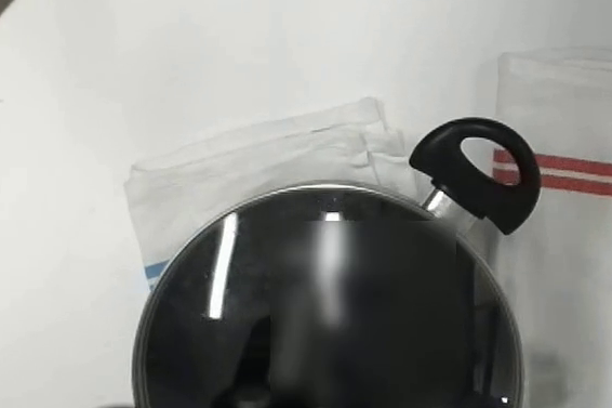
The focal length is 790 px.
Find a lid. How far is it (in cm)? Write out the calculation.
Position in the image: (326, 264)
Edges: (155, 286), (519, 356)
Span in the image = sqrt((519 - 155)**2 + (356 - 286)**2) = 371 px
Real span ~ 23.9 cm
Depth = focal length * real span / span in the image = 790 * 23.9 / 371 = 50.9 cm
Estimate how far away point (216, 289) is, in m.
0.52
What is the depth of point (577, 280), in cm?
61.3
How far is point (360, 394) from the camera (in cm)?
52.4
